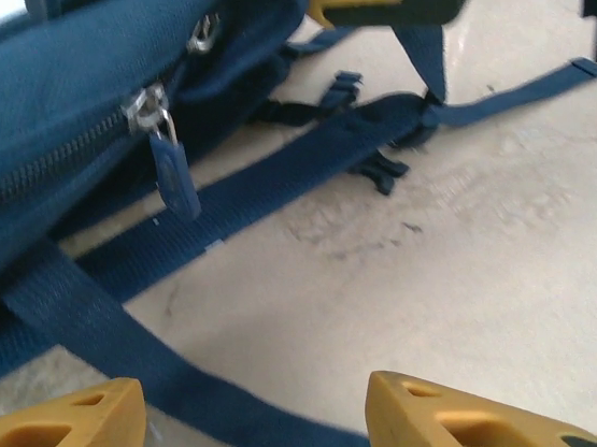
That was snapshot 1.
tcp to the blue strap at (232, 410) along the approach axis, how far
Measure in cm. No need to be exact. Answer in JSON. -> {"value_cm": 6}
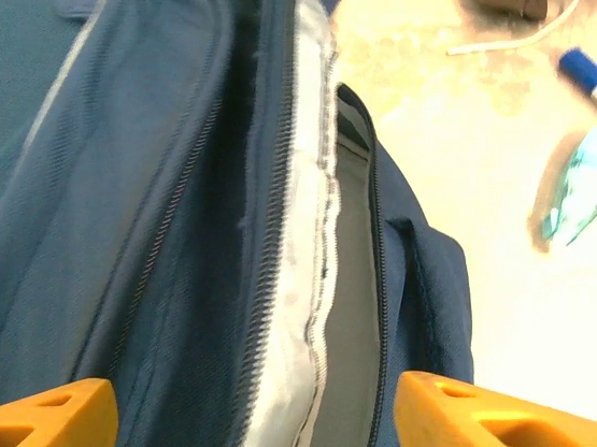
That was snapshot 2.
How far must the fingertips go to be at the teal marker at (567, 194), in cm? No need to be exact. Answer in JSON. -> {"value_cm": 24}
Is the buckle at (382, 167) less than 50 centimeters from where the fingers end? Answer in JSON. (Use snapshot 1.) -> {"value": true}
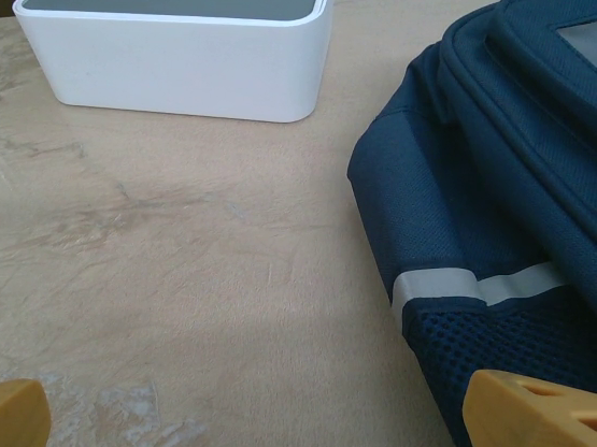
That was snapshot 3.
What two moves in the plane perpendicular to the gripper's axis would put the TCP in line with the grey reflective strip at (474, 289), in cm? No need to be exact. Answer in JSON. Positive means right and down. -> {"right_cm": 7, "down_cm": 0}
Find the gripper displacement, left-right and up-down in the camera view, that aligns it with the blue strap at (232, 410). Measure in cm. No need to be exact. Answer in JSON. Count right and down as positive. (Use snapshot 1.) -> {"right_cm": -1, "down_cm": 8}
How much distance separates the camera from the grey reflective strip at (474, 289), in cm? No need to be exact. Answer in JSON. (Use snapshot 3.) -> {"value_cm": 13}
